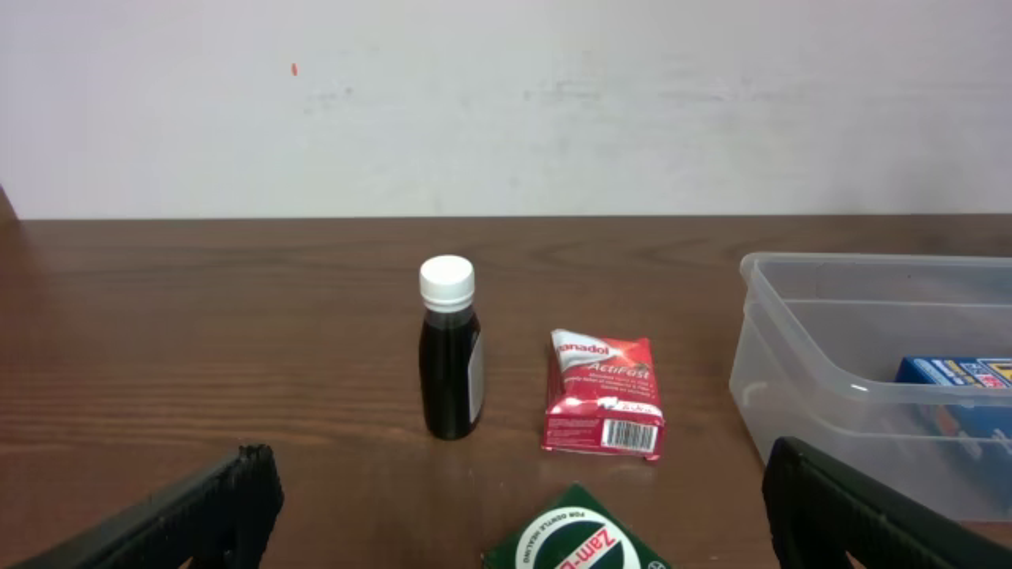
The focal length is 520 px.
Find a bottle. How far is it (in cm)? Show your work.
Location: (451, 362)
Opposite edges: (419, 347), (481, 347)
Apparent span = 481 − 419 = 62 px
Actual span ≈ 3.6 cm
Depth = focal length × actual span ÷ apparent span = 520 × 3.6 ÷ 62 = 30.2 cm
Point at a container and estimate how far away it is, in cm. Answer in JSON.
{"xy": [845, 310], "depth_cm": 30.8}
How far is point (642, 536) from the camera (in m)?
0.267
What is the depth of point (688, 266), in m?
0.517
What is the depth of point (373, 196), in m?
0.603
